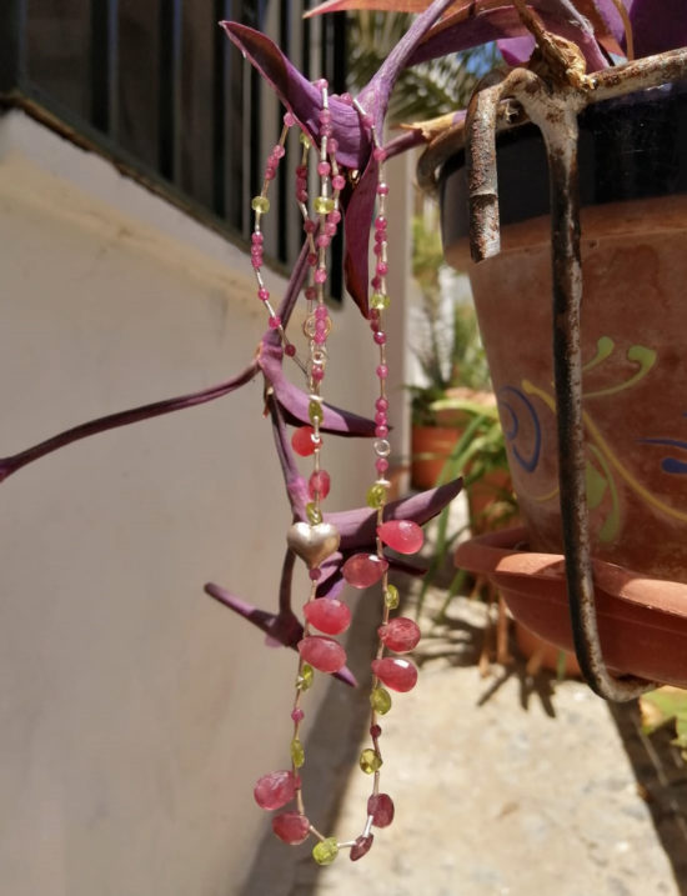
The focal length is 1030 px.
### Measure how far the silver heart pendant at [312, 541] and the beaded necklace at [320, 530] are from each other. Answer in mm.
3 mm

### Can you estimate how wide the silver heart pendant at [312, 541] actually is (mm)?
11 mm

